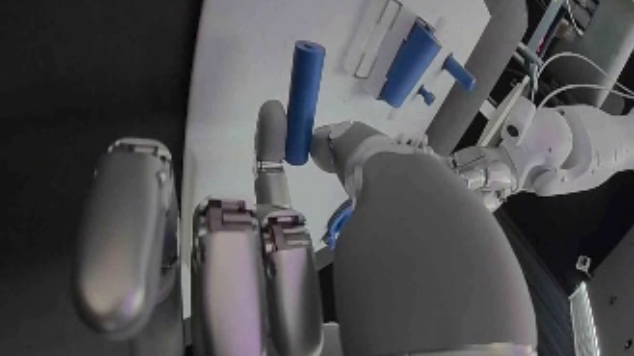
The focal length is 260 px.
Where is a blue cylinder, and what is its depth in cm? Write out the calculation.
Location: (422, 45)
Edge pixels: (388, 102), (431, 29)
Apparent size = sqrt((431 - 388)^2 + (102 - 29)^2) = 85 px
Actual size ≈ 6.1 cm
Distance = focal length * actual size / apparent size = 260 * 6.1 / 85 = 18.7 cm
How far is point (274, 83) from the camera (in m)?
0.161
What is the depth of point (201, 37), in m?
0.111
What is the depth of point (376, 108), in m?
0.265
